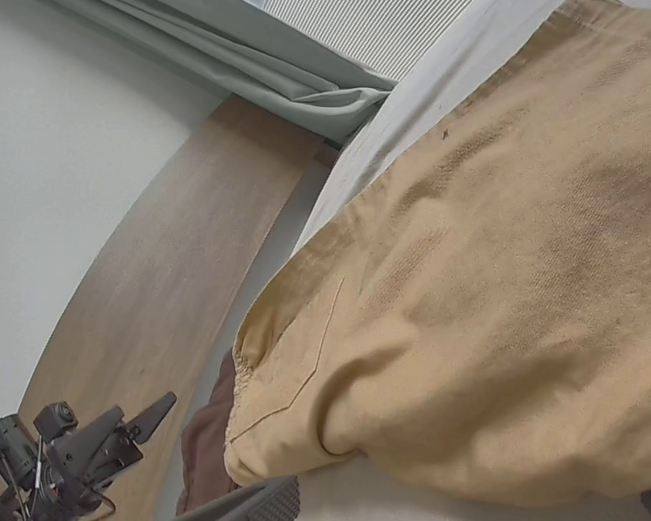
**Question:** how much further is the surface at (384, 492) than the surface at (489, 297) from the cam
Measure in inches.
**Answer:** By about 2.3 inches.

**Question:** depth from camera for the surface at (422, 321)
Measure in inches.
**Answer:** The surface at (422, 321) sits about 5.4 inches away.

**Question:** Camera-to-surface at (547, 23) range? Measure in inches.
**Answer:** Roughly 7.2 inches from the viewpoint.

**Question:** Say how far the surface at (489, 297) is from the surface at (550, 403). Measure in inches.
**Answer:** Looks like 1.5 inches.

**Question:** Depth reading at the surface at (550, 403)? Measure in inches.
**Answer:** Depth: 2.8 inches.

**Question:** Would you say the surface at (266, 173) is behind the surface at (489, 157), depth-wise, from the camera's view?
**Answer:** Yes.

